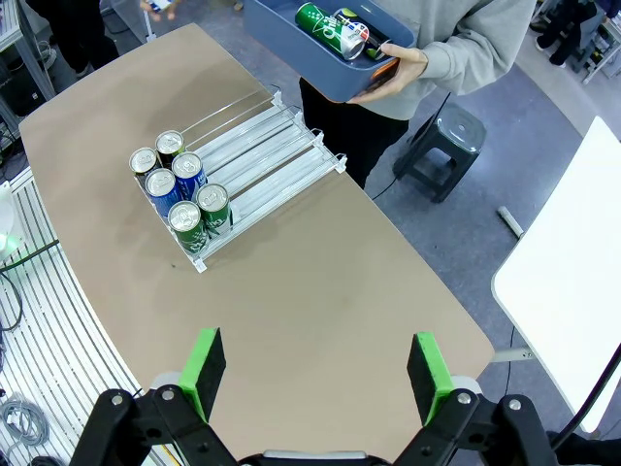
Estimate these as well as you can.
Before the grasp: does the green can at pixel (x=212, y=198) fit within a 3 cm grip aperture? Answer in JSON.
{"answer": false}
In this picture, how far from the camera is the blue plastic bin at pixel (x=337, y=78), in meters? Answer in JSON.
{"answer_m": 0.511}
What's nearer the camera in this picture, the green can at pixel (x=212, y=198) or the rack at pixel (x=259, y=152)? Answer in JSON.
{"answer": "green can"}
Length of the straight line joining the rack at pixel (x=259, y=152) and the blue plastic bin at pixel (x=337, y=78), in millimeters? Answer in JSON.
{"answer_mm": 274}
